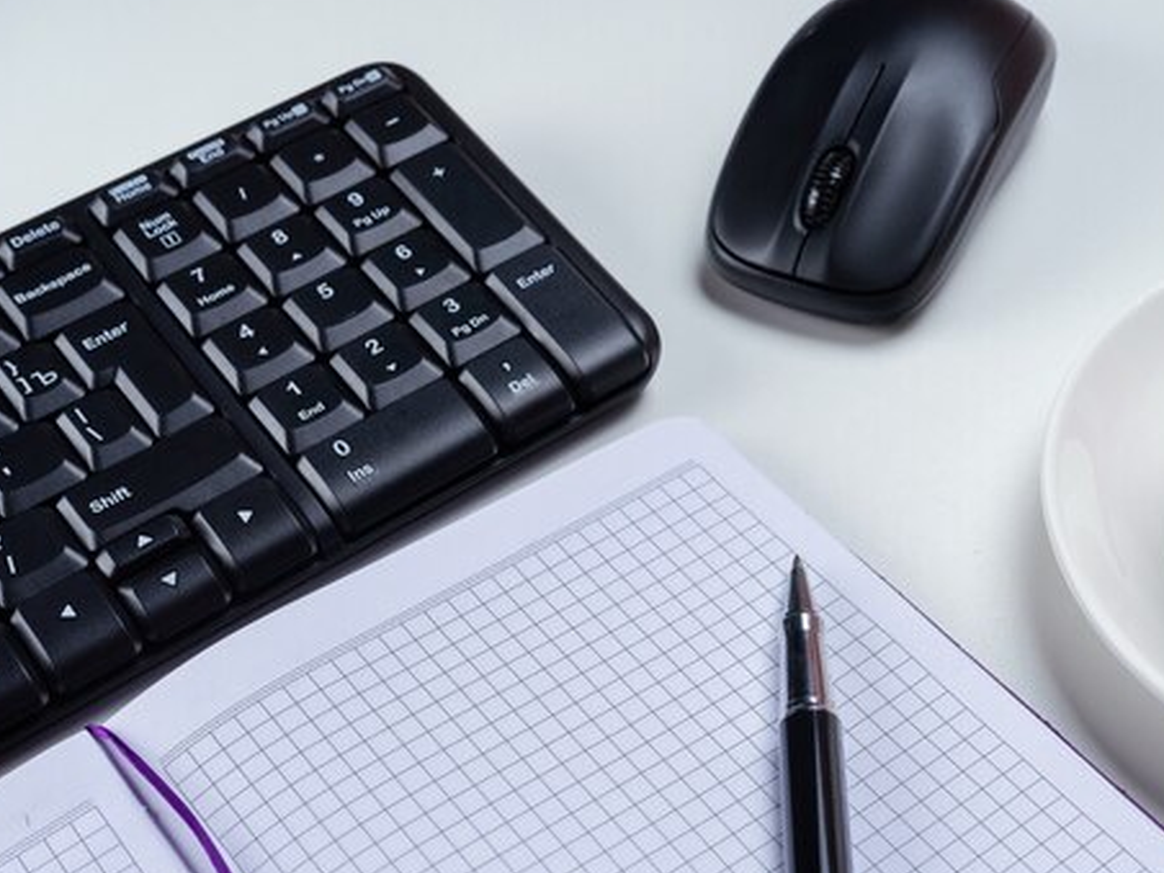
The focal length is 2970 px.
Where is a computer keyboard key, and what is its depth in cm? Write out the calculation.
Pixel: (158, 482)
Opposite edges: (68, 521), (243, 444)
Apparent size = √((243 - 68)² + (521 - 444)²) = 191 px
Actual size ≈ 3.7 cm
Depth = focal length · actual size / apparent size = 2970 · 3.7 / 191 = 57.5 cm
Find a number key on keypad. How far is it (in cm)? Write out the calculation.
Pixel: (305, 408)
Opposite edges: (256, 415), (348, 400)
Apparent size = √((348 - 256)² + (415 - 400)²) = 93 px
Actual size ≈ 1.8 cm
Depth = focal length · actual size / apparent size = 2970 · 1.8 / 93 = 57.5 cm
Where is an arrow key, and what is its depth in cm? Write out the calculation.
Pixel: (75, 632)
Opposite edges: (27, 601), (122, 665)
Apparent size = √((122 - 27)² + (665 - 601)²) = 115 px
Actual size ≈ 2.1 cm
Depth = focal length · actual size / apparent size = 2970 · 2.1 / 115 = 54.2 cm
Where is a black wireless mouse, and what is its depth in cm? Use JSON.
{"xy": [876, 145], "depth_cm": 62.8}
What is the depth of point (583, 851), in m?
0.53
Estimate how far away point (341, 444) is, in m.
0.58
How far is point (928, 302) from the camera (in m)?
0.63
